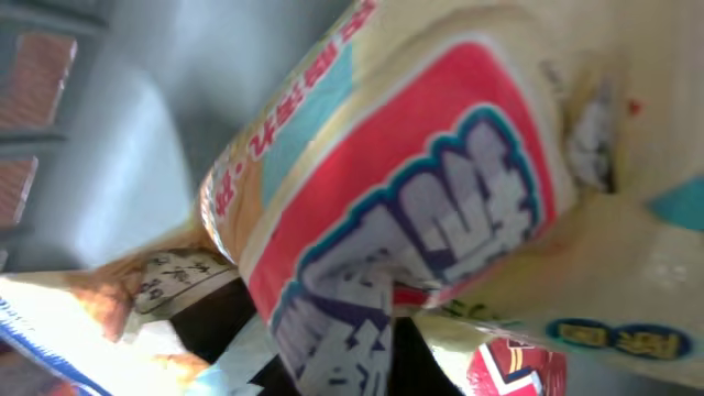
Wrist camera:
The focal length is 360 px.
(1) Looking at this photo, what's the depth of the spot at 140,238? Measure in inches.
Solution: 6.4in
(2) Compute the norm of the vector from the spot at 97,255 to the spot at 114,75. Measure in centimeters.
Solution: 8.5cm
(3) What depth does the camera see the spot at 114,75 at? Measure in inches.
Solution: 5.6in
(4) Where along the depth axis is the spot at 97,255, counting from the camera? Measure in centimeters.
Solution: 16.7cm
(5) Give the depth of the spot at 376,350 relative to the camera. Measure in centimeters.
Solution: 6.7cm
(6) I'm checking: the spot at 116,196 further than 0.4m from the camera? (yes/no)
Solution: No
